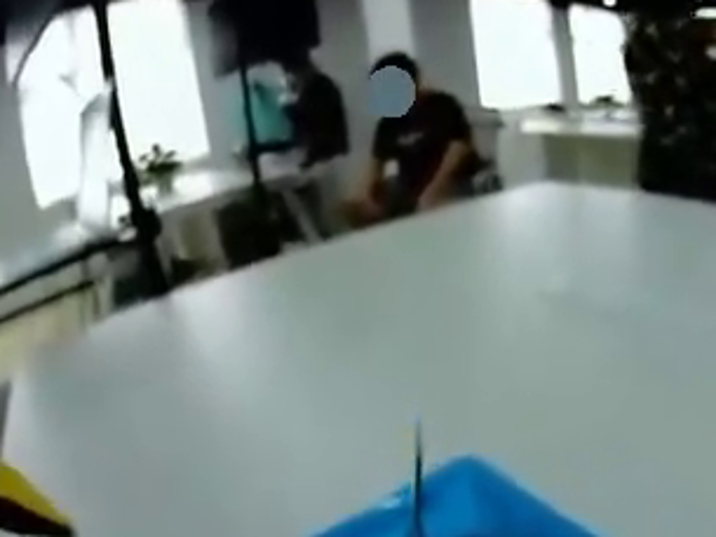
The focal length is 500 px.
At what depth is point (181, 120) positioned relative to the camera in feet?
12.821

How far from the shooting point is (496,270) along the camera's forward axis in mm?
612

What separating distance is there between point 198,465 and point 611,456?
0.288m

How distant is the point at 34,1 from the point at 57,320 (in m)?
3.238

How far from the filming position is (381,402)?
1.236 feet

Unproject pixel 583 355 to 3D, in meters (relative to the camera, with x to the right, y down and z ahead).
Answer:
(0.192, 0.072, 0.388)

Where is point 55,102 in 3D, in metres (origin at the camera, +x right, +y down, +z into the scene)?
(-2.549, -1.438, 3.449)

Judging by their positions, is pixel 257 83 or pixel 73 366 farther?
pixel 257 83

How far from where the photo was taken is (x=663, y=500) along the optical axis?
22.1 centimetres

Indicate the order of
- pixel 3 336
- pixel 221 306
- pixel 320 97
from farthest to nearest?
pixel 3 336
pixel 320 97
pixel 221 306

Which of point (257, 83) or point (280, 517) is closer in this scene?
point (280, 517)

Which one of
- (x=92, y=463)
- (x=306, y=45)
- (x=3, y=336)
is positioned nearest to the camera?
(x=92, y=463)

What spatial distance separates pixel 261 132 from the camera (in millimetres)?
1894

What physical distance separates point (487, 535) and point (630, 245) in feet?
1.842

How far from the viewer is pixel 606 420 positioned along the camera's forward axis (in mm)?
301

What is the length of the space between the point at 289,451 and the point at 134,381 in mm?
238

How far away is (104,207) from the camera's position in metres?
0.734

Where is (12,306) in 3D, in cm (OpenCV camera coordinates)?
(-304.6, 24.3, 360.3)

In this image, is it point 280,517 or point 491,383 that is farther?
point 491,383

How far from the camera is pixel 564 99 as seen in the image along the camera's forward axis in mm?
5206

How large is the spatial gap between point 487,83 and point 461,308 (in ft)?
15.772

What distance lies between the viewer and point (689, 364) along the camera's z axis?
33.8 centimetres

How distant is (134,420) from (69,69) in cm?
420.6
